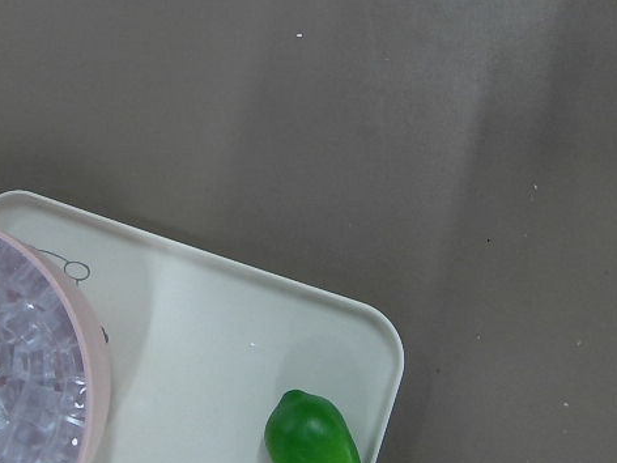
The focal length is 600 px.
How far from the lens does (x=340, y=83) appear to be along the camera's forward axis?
400mm

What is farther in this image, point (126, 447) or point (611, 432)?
point (126, 447)

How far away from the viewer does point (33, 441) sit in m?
0.34

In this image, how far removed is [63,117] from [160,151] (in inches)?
3.09

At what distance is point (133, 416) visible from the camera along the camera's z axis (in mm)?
396

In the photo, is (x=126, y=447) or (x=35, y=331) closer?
(x=35, y=331)

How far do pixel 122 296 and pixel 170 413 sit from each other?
8.3 centimetres

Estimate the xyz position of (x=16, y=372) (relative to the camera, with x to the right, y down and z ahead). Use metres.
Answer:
(-0.171, 0.082, 0.347)

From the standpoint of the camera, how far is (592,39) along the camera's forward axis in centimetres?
38.4

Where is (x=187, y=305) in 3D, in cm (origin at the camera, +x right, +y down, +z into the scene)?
(-8.0, 4.9, 39.8)

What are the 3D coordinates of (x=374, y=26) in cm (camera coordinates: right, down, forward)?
(4.4, -13.6, 40.0)

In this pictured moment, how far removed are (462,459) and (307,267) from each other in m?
0.15

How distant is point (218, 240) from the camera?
1.314ft

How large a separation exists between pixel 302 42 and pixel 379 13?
5.4 cm

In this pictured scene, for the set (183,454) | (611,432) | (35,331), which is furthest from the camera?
(183,454)

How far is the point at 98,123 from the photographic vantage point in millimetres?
416

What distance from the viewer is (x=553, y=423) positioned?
37.0 cm

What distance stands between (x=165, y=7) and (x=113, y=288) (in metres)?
0.20

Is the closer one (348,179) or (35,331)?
(35,331)

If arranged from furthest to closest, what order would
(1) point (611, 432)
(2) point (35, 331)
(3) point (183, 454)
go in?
(3) point (183, 454) > (1) point (611, 432) > (2) point (35, 331)

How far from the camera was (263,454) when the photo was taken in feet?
1.26

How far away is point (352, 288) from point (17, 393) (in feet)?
0.69

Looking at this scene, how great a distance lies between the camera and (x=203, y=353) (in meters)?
0.39
